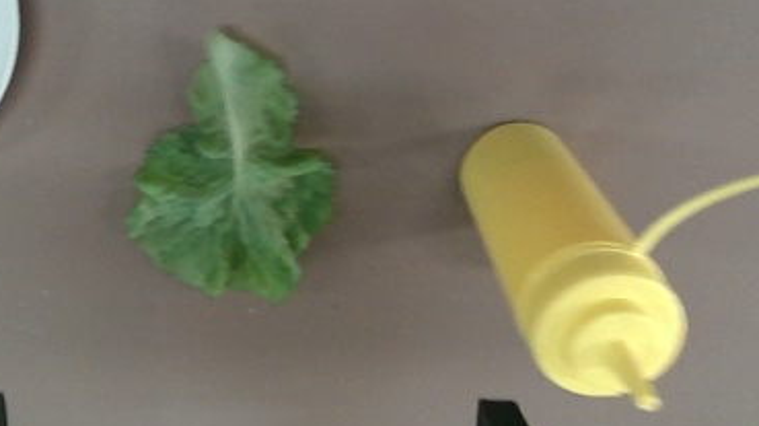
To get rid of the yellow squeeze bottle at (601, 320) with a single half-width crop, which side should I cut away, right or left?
Right.
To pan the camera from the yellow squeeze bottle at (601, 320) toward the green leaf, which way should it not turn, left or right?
Right.
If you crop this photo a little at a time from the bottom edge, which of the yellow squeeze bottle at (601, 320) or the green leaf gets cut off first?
The yellow squeeze bottle.
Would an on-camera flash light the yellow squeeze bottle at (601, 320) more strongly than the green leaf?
Yes.
